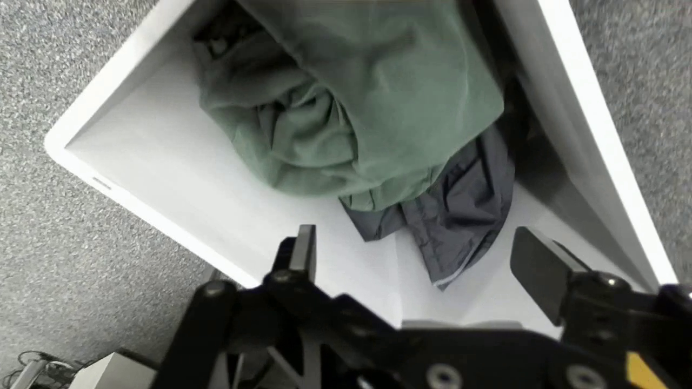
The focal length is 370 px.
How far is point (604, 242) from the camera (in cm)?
54.5
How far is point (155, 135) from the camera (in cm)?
41.2
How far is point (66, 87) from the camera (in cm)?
108.1
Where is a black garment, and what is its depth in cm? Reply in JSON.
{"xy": [455, 216], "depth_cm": 64.3}
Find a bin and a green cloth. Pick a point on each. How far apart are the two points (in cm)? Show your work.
Bin: at (135, 139), depth: about 38.9 cm
Green cloth: at (352, 92), depth: about 37.9 cm
Offset across the image: about 23.2 cm
Depth offset = 38.9 - 37.9 = 1.0 cm
Straight-line distance = sqrt(offset across the image^2 + depth offset^2) = sqrt(23.2^2 + 1.0^2) = 23.2 cm
